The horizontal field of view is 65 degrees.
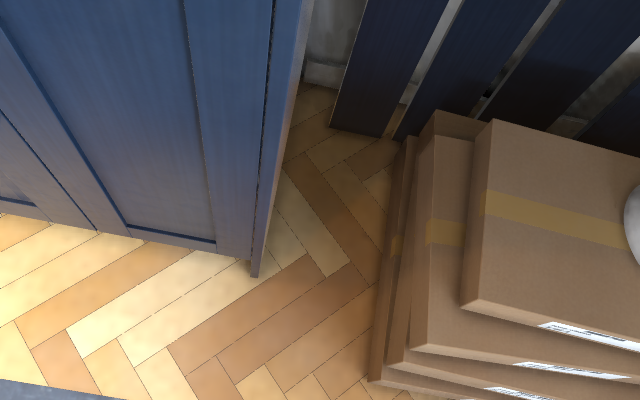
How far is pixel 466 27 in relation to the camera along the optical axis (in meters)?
1.015

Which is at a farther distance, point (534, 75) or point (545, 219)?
point (534, 75)

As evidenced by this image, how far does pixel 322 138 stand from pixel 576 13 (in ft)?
2.170

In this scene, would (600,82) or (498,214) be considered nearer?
(498,214)

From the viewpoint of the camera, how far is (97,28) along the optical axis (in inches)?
17.66

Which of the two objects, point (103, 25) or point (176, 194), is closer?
point (103, 25)

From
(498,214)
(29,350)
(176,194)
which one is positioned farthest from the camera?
(29,350)

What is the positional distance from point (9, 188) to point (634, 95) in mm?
1264

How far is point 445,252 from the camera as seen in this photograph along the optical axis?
36.37 inches

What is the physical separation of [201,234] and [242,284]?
0.261 meters

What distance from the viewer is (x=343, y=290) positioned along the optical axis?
1216mm

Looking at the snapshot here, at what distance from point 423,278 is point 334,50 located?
2.215 ft

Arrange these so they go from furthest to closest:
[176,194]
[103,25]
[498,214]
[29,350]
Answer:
1. [29,350]
2. [498,214]
3. [176,194]
4. [103,25]

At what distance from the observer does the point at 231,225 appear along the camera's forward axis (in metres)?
0.864

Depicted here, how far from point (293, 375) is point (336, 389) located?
0.102 metres

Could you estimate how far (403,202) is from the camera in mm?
1196

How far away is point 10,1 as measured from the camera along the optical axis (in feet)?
1.421

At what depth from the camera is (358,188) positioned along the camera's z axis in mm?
1326

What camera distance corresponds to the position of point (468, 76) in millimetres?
1136

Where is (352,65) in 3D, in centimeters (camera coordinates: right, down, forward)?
(7.5, -31.0, 115.1)

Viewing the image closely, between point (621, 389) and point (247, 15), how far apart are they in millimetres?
1016

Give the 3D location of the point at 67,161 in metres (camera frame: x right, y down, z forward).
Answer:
(-0.363, -0.055, 0.717)

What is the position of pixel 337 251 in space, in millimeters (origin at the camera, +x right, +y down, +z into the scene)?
(44, 129, 1251)
